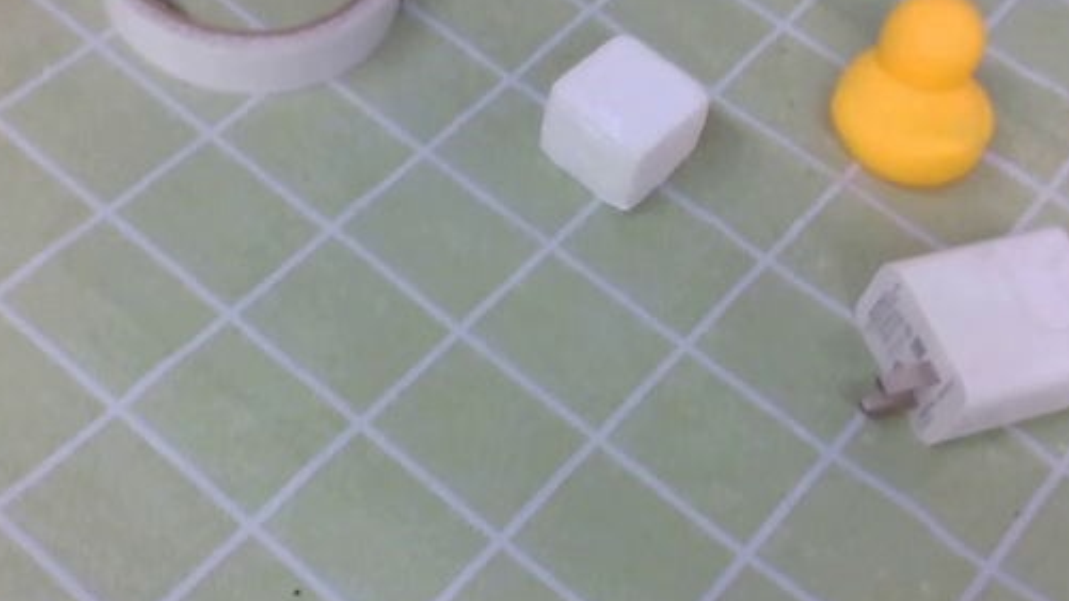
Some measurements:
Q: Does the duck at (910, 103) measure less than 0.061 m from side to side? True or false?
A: True.
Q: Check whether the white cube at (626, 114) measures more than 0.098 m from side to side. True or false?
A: False.
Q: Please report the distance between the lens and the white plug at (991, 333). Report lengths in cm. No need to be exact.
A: ~34 cm.
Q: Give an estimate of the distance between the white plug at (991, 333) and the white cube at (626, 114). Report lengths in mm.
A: ~116 mm.
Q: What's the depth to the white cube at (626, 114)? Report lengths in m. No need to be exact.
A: ~0.37 m.
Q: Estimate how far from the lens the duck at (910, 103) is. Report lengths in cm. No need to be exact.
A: ~38 cm.
